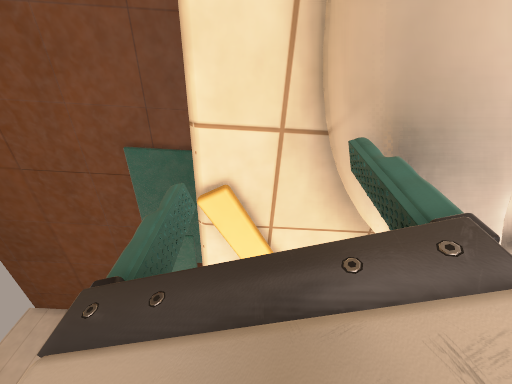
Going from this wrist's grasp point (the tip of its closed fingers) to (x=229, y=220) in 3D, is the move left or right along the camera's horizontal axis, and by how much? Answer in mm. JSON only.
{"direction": "left", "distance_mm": 35}

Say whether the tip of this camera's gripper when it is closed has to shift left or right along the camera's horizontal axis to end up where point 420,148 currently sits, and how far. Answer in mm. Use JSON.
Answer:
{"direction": "right", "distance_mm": 74}

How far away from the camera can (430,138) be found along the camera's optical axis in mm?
113

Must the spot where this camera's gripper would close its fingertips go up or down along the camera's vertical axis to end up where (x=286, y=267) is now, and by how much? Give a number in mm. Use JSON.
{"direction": "down", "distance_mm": 29}

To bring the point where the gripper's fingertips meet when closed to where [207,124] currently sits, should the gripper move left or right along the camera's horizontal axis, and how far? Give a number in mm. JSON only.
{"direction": "left", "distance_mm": 51}

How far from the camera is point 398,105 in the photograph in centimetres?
12.3

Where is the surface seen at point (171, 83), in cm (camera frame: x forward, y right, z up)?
(104.7, -36.1, 46.3)

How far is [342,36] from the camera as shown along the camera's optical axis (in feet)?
0.512

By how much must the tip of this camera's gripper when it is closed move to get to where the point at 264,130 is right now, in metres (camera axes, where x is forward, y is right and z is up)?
(0.079, 0.002, 0.048)

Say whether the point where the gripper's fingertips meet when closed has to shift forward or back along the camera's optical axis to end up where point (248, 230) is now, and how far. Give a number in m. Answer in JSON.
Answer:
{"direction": "forward", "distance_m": 0.128}

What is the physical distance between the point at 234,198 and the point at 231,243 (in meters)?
0.063

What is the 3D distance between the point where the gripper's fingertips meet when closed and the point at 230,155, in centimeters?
10.2

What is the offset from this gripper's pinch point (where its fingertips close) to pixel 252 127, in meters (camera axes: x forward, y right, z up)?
(0.078, -0.009, 0.051)

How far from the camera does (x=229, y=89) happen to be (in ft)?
0.696

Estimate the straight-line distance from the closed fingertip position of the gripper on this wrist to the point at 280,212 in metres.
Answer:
0.137

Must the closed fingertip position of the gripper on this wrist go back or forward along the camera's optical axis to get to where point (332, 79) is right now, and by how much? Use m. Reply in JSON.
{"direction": "forward", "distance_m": 0.030}

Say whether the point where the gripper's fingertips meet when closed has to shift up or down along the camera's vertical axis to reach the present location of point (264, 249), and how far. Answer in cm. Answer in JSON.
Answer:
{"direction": "down", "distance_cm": 7.9}

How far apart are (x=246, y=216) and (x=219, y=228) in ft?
0.114

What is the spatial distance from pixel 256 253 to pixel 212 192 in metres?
0.098

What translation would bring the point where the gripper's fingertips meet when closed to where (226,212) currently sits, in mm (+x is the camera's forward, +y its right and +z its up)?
(115, -38, -32)
